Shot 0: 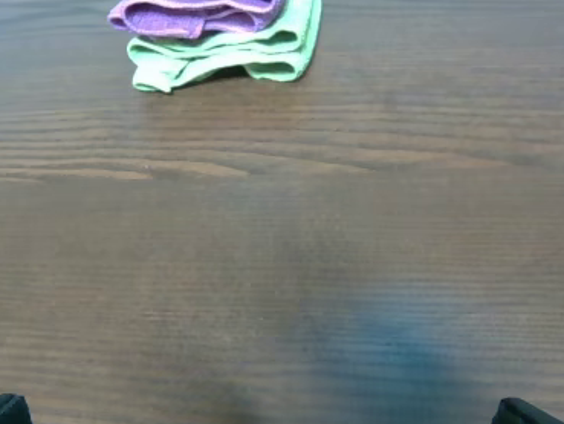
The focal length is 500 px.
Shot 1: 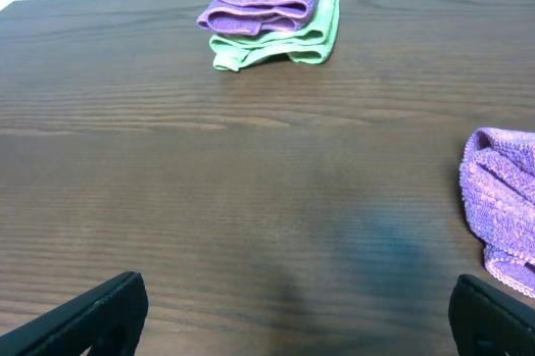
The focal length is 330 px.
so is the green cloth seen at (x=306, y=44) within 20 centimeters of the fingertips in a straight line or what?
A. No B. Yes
A

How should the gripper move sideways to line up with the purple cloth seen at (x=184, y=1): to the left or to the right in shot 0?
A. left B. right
A

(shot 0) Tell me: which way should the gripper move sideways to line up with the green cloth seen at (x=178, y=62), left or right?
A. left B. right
A

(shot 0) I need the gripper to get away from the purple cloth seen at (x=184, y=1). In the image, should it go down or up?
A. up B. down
B

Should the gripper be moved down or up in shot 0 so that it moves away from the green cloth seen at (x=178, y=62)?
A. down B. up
A

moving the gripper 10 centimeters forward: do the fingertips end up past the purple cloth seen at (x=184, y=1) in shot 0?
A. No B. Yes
A

